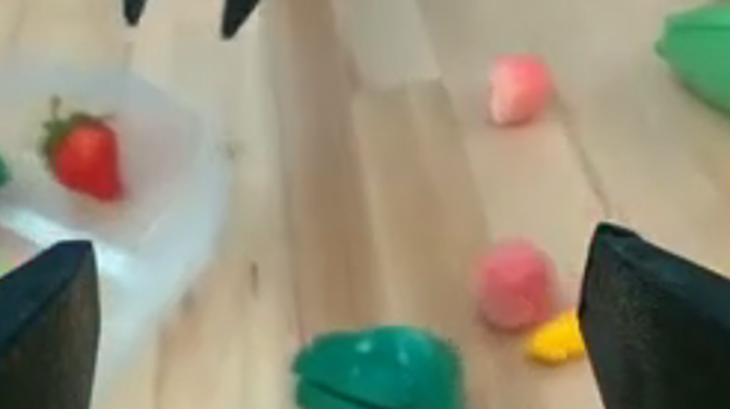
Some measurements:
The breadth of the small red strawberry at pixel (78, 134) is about 0.033 m.
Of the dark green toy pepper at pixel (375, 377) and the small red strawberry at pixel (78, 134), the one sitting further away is the small red strawberry.
